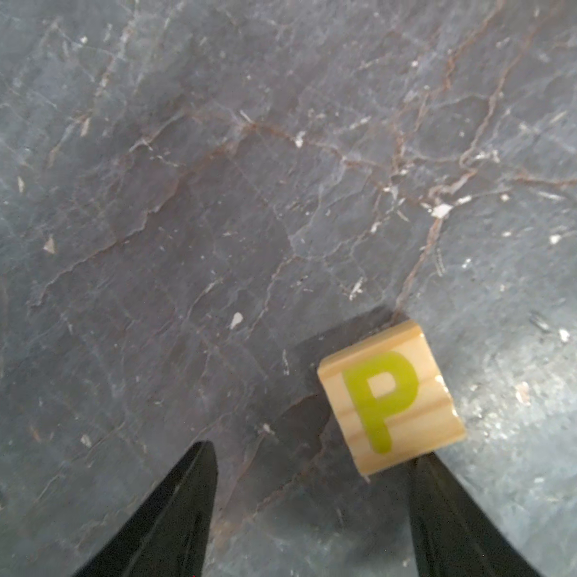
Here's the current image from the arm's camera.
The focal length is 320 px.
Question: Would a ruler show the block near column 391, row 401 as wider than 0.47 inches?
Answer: Yes

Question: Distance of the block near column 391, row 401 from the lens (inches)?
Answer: Depth: 3.4 inches.

